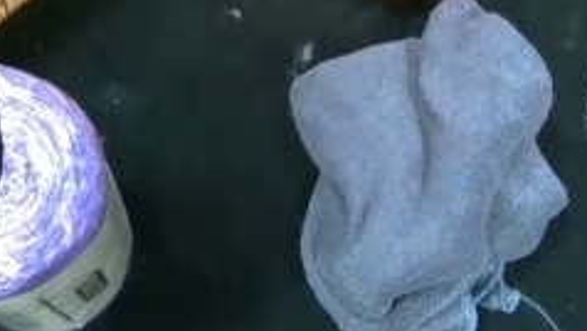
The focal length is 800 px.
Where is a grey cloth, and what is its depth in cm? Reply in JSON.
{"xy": [437, 198], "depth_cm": 26.2}
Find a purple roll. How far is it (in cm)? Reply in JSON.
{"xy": [55, 258], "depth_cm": 20.0}
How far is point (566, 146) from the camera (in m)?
0.335
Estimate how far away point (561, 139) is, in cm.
33.6
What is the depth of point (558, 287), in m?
0.315
